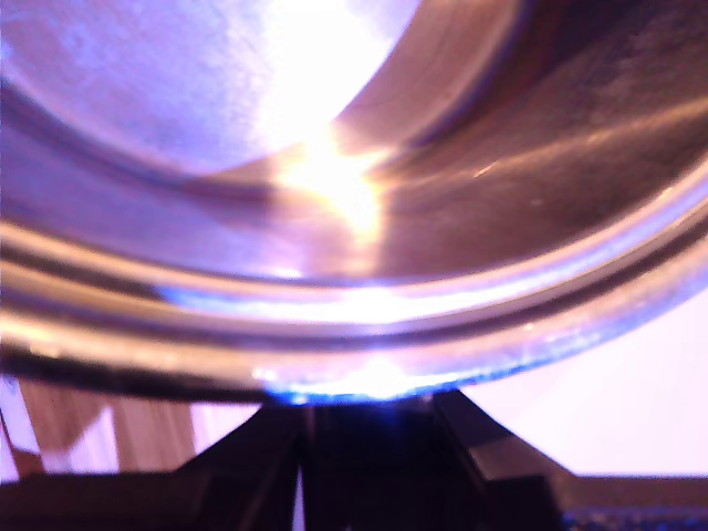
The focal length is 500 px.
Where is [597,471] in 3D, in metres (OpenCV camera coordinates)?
(0.217, 0.189, 0.463)

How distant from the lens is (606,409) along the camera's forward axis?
44.4cm

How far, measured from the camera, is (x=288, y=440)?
8.9cm

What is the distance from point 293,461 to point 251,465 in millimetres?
13

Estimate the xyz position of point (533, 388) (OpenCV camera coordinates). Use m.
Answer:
(0.164, 0.117, 0.478)

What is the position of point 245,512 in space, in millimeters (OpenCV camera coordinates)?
(-16, 33, 68)

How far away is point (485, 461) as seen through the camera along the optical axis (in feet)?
0.267

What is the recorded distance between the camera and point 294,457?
0.303 feet

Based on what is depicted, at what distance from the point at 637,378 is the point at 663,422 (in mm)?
41

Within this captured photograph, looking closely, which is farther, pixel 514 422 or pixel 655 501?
pixel 514 422

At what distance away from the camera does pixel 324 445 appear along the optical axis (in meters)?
0.090

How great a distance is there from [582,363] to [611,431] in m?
0.066

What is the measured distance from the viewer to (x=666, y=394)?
1.353ft

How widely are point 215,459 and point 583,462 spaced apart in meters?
0.476

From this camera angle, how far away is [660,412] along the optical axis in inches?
16.47

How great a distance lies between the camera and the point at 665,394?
1.355 feet

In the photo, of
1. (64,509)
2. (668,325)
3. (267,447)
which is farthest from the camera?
(668,325)

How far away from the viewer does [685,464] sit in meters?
0.418

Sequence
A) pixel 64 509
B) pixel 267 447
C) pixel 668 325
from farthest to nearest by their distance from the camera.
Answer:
pixel 668 325, pixel 267 447, pixel 64 509

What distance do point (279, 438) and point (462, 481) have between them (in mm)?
32

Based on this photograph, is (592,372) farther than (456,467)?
Yes

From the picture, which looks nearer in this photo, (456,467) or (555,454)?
(456,467)

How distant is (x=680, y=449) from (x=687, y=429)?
20mm
